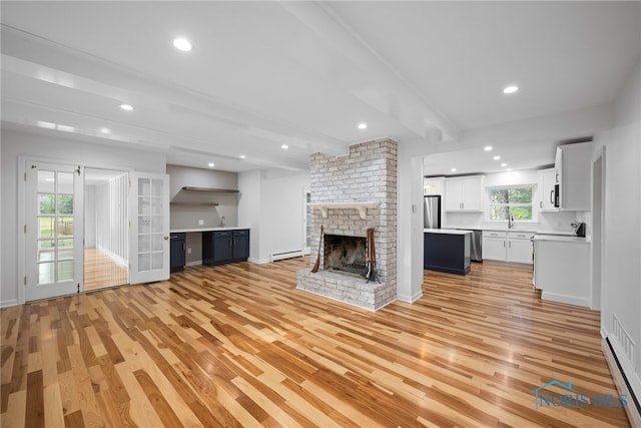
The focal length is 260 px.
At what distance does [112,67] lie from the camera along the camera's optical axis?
211 cm

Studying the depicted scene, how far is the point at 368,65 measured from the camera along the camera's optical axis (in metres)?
1.86

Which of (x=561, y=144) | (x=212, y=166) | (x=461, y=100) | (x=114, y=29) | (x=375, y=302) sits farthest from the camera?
(x=212, y=166)

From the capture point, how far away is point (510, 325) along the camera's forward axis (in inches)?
128

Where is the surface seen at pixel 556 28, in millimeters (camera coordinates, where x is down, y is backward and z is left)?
(-1154, -1639, -1469)

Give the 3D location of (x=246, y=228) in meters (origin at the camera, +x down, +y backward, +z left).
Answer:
(0.39, -7.27, 2.03)

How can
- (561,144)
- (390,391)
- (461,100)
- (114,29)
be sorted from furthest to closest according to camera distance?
(561,144), (461,100), (390,391), (114,29)

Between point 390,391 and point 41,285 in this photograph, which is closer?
point 390,391

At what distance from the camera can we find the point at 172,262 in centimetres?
591

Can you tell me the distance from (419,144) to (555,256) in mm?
2738

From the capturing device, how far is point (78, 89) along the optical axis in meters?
2.32

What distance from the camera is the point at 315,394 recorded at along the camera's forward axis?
2.03 meters

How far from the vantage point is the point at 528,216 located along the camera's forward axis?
696 cm

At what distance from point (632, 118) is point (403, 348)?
2.79 m

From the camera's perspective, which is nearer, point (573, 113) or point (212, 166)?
point (573, 113)

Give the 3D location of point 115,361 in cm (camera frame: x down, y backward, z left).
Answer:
(137, -245, 191)

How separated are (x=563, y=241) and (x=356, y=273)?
3.18 metres

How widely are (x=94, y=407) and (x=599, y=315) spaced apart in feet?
18.3

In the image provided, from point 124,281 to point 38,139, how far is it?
2.72 meters

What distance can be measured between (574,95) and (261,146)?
4.01m

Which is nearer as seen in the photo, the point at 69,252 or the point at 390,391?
the point at 390,391

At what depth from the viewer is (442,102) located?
2754 millimetres

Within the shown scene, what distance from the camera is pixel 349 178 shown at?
4.45 meters
